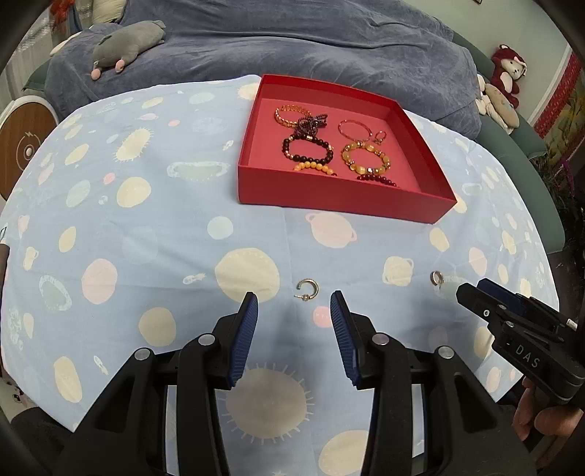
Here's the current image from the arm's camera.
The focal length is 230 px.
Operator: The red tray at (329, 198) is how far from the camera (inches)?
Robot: 8.3 in.
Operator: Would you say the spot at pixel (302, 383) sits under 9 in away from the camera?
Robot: Yep.
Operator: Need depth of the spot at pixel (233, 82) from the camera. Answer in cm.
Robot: 35.9 cm.
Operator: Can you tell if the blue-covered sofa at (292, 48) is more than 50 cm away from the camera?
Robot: Yep.
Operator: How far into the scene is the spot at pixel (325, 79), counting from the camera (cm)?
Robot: 69.0 cm.
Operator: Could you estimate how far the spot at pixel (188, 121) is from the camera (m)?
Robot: 0.277 m.
